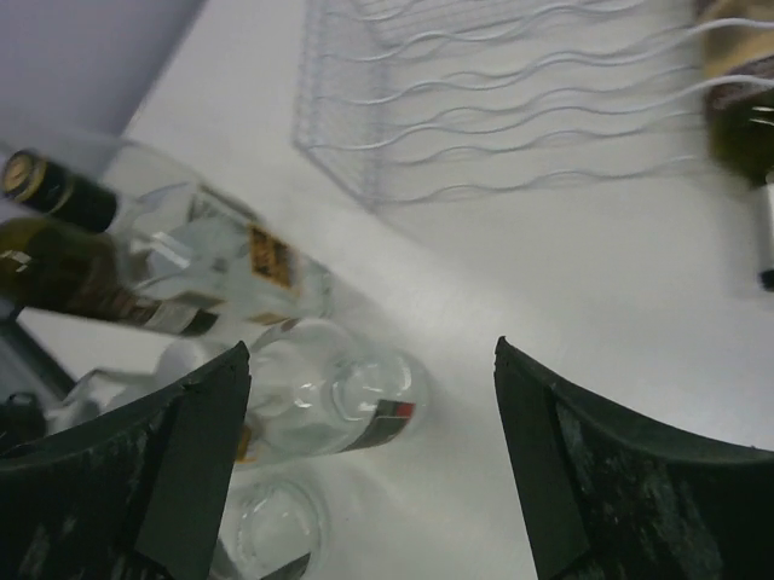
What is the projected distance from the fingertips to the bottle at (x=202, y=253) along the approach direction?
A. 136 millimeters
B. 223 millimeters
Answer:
A
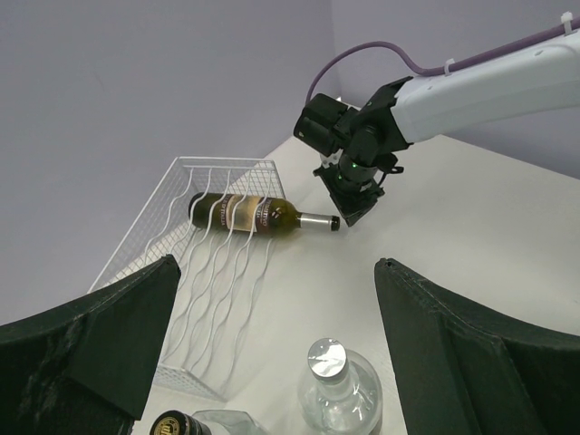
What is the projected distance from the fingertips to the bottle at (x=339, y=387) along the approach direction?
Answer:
6 millimeters.
